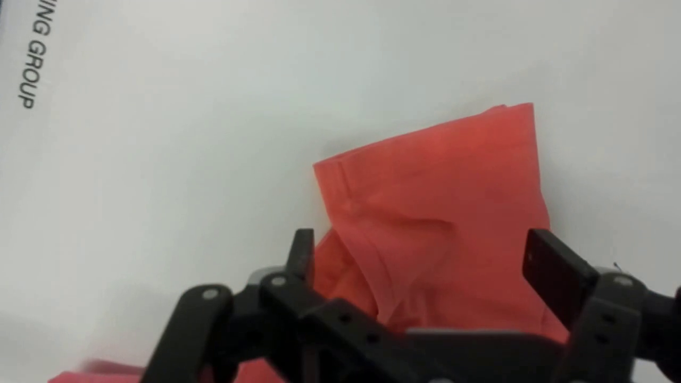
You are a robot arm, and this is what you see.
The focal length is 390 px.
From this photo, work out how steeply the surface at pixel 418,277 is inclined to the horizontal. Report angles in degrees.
13°
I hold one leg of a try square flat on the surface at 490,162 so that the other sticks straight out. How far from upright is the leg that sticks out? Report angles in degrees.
12°
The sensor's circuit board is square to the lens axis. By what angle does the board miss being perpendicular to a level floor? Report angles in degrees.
74°
